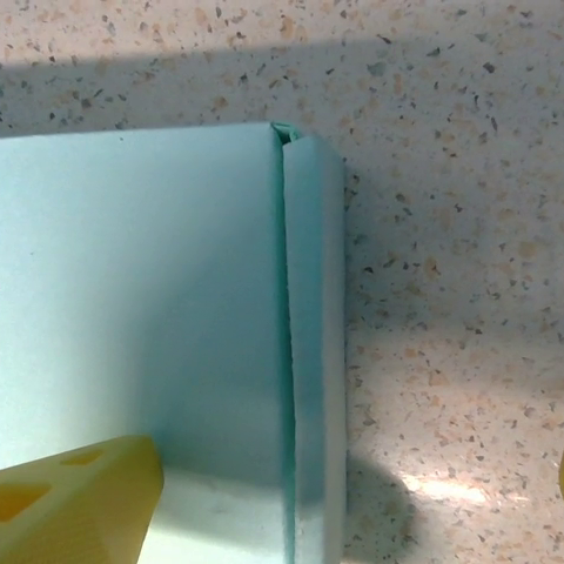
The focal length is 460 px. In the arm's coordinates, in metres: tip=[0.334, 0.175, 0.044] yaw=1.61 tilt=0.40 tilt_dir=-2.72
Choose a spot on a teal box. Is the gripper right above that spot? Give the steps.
Teal box: pixel (159, 269)
Where the gripper would land: (375, 400)
Gap right in the picture ~ -0.037 m
Gap up in the picture ~ 0.038 m
Picture right, in the arm's axes = (cos(yaw), sin(yaw)) = (cos(1.61), sin(1.61)) = (-0.039, 0.999)
Picture up, in the arm's axes = (-sin(yaw), cos(yaw)) = (-0.999, -0.039)
Move = gap right * picture right + gap up * picture up = -0.037 * (-0.039, 0.999) + 0.038 * (-0.999, -0.039) = (-0.037, -0.038) m
New position = tip + move = (0.334, 0.175) + (-0.037, -0.038) = (0.297, 0.137) m
Length of the move = sqrt((-0.037)**2 + (-0.038)**2) = 0.053 m
Lined up (within 0.02 m)? 0.053 >= 0.02, so no
